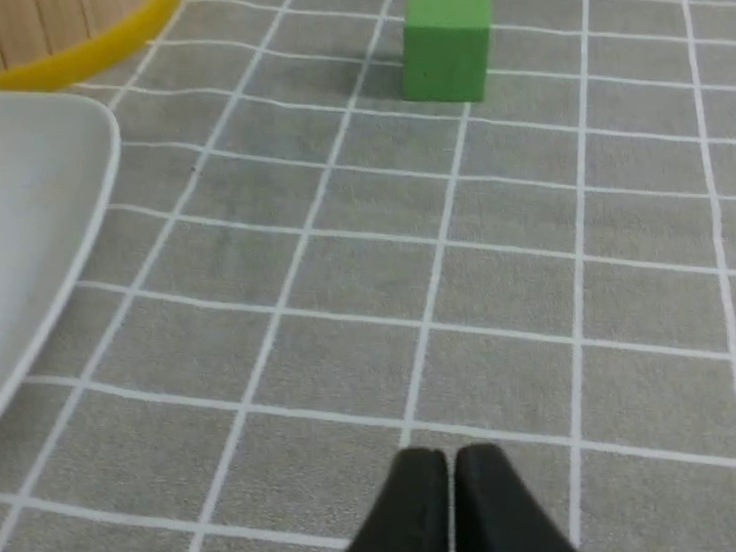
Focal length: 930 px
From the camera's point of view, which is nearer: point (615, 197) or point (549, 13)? point (615, 197)
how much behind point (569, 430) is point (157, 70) around 5.8 inches
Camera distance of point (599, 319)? around 11.8 inches
